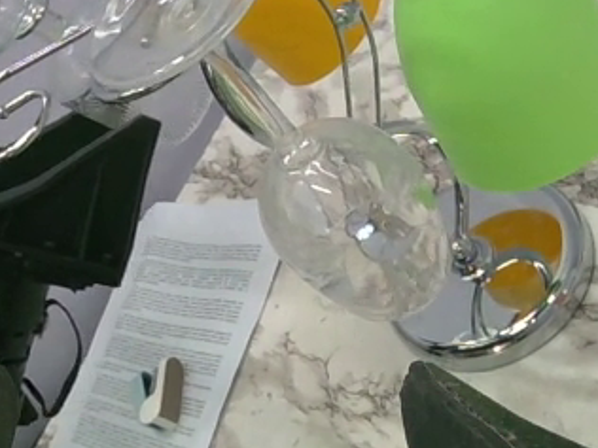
Operator: Which one is less deep in the scene, the spot at column 203, row 394 or the spot at column 540, row 399? Answer in a sentence.
Robot: Between the spot at column 203, row 394 and the spot at column 540, row 399, the one closer to the camera is the spot at column 540, row 399.
Operator: How much is the distance from the spot at column 540, row 399 to the spot at column 337, row 331 (millimetres)? Answer in a sentence.
Robot: The distance of the spot at column 540, row 399 from the spot at column 337, row 331 is about 170 millimeters.
Operator: depth from camera for the spot at column 53, row 426
(Unit: millimetres) Answer in a sentence.
Robot: The spot at column 53, row 426 lies at roughly 739 millimeters from the camera.
Operator: Need to know if the spot at column 485, row 23 is further from the camera than the spot at column 455, row 248.
Robot: no
Operator: Depth to the spot at column 176, row 256, please. (Unit: millimetres) Answer in a sentence.
Robot: The z-distance from the camera to the spot at column 176, row 256 is 749 millimeters.
Operator: How far does the camera sit from the spot at column 337, row 331 (millimetres)? Answer in a sentence.
Robot: The spot at column 337, row 331 is at a depth of 583 millimeters.
Operator: The spot at column 455, row 248 and the spot at column 53, row 426: distance (millimetres)? Answer in a sentence.
Robot: The actual distance between the spot at column 455, row 248 and the spot at column 53, row 426 is close to 468 millimeters.
Operator: How far off is the spot at column 176, row 256 from the spot at column 485, row 23 (millimetres)? Answer in a sentence.
Robot: A string stretched from the spot at column 485, row 23 to the spot at column 176, row 256 would measure 518 millimeters.
